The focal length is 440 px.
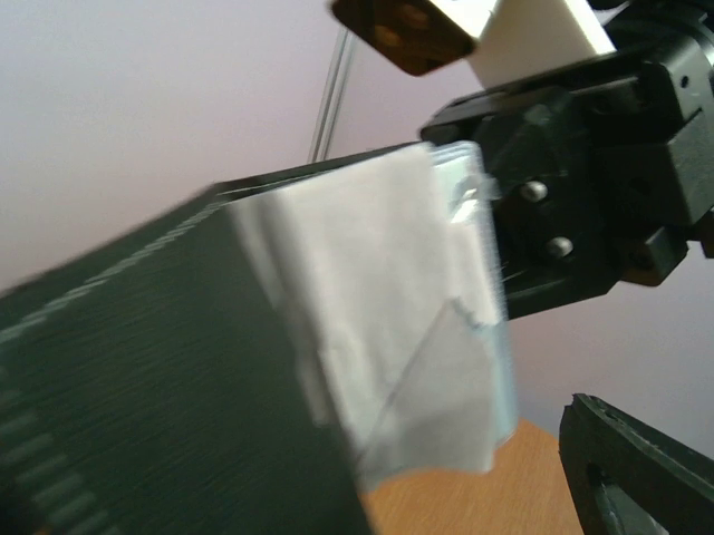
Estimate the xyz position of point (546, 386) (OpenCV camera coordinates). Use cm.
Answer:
(34.1, 21.6, 76.8)

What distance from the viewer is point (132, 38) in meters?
0.522

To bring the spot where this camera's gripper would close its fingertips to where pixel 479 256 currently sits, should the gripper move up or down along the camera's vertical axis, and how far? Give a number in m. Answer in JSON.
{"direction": "up", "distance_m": 0.036}

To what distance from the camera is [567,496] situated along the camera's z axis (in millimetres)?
607

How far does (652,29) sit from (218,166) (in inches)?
25.94

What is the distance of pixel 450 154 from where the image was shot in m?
0.116

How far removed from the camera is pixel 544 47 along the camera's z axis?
5.69 inches

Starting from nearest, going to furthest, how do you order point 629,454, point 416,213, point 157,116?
point 629,454, point 416,213, point 157,116

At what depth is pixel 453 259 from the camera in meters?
0.110

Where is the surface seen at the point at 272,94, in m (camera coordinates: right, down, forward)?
(-0.139, -0.294, 0.751)

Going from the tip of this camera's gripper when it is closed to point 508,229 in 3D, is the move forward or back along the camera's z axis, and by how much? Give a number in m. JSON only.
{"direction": "forward", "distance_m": 0.049}

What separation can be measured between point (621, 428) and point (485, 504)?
56.9cm

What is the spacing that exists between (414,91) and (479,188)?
0.743 metres

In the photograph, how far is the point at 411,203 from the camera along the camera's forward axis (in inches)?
4.23

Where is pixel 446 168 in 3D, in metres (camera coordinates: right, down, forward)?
(0.024, -0.025, 0.114)

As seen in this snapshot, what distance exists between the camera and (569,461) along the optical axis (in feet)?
0.301

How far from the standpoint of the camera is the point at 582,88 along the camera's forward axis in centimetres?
12.4

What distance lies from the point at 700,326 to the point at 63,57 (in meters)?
0.911

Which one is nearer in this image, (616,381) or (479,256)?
(479,256)

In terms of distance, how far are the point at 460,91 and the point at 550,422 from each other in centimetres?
60.9

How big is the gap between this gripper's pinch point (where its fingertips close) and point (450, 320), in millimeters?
35

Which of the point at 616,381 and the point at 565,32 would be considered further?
the point at 616,381

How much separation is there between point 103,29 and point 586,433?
1.987ft

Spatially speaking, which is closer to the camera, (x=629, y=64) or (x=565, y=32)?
(x=629, y=64)

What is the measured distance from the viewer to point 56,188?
519 mm

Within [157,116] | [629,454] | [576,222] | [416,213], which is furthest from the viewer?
[157,116]

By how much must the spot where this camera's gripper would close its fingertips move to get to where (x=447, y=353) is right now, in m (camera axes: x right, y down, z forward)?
(0.024, -0.011, 0.017)
